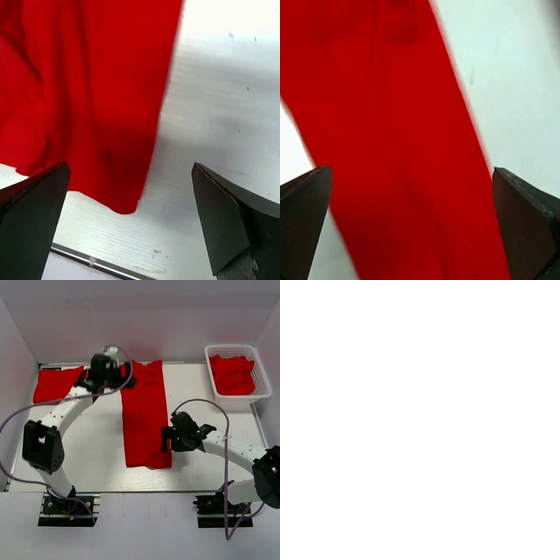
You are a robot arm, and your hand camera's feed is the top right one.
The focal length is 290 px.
Question: Determine if the end effector, advanced 3.9 inches along its pointing direction, would still be short of the strip at (389, 131). (Y/N)
Answer: Y.

Question: For the strip at (389, 131), what's the left/right correction for the gripper?
Answer: From here, 1.4 inches to the left.

